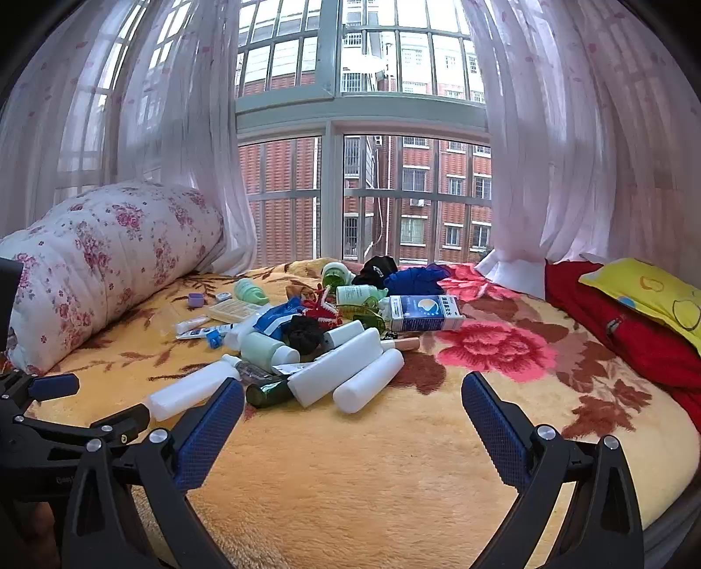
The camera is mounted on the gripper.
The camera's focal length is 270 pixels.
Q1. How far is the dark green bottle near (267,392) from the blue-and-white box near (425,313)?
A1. 26.8 cm

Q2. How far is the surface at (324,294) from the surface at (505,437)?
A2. 33.8 cm

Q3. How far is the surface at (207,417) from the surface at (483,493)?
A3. 17.6 cm

